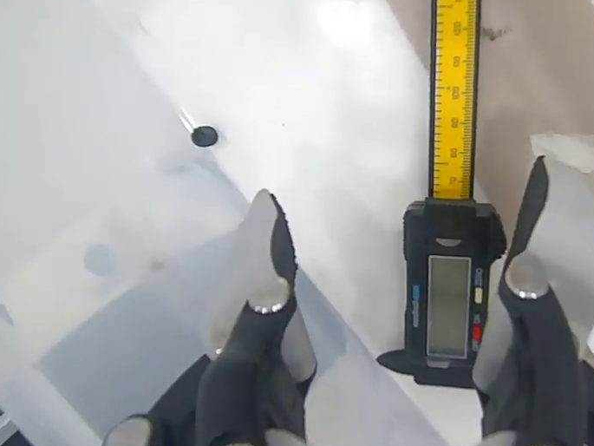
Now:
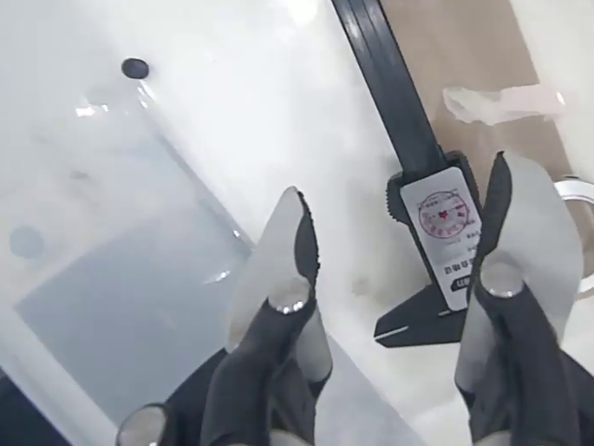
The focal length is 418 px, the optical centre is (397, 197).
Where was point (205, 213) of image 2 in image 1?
hidden
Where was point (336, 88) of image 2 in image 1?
[410, 140]
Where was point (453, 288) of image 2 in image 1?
hidden
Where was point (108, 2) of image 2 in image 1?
[172, 65]
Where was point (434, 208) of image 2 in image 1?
moved
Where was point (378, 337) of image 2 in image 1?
moved
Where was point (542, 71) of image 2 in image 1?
out of view
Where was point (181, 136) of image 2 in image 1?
[249, 198]
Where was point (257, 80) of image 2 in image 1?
[324, 137]
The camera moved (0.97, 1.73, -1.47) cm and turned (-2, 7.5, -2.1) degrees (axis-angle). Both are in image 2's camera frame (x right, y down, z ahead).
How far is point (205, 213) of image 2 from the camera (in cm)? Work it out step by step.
Same point in image 1: hidden, so can't triangulate
Estimated depth ≈ 17.4 cm
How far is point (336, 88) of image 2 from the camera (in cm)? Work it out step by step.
Same point in image 1: (410, 140)
Lens distortion: small
Without the rotation = (410, 140) rotated by (2, -7.5, 2.1) degrees = (357, 124)
Disparity in y = 124 - 88 = 36 px
Pixels from centre = 124 - 197 = -73 px
Depth = (focal length * move down - pixels from centre * move ahead) / disparity = (418 * 1.73 - (-73) * (-1.47)) / 36 = (723.14 - 107.31) / 36 = 615.83 / 36 = 17.1 cm
